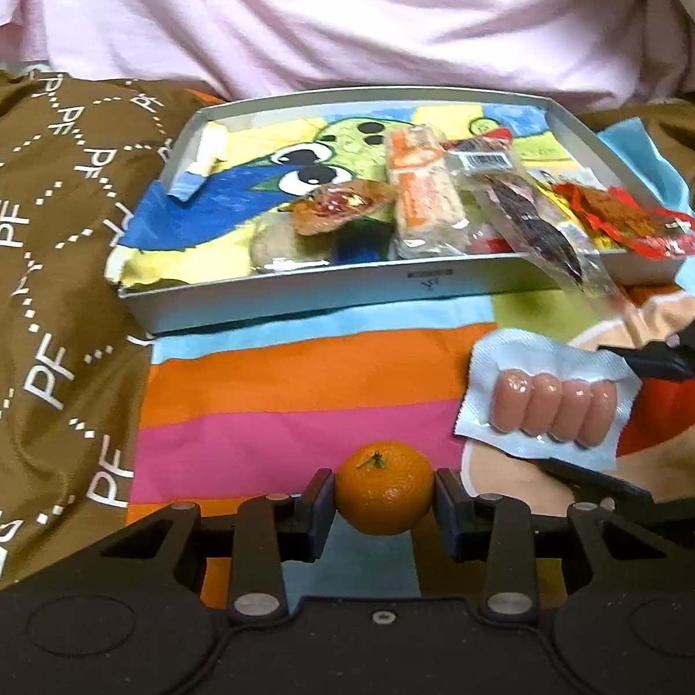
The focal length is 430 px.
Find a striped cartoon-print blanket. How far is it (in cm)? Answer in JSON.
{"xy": [293, 382], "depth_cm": 21.4}
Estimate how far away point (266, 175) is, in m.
0.306
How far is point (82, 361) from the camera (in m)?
0.192
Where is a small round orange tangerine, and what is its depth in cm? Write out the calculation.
Pixel: (384, 488)
Opposite edges: (384, 441), (384, 535)
Size in the image = 535 - 441 = 94 px
Actual size: about 3.2 cm
Distance = focal length * actual size / size in the image = 430 * 3.2 / 94 = 14.6 cm
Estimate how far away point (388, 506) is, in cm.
13.3
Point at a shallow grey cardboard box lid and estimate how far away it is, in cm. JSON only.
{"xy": [321, 290], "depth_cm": 21.8}
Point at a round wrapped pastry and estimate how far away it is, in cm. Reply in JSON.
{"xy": [338, 206], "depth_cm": 23.5}
